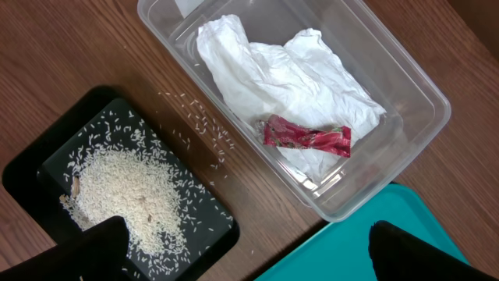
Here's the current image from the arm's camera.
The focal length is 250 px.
The forward offset of the black tray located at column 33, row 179 from the gripper's fingertips along the gripper's pointing direction is 22 cm.
To line the gripper up with the black tray, it needs to move 30 cm left.
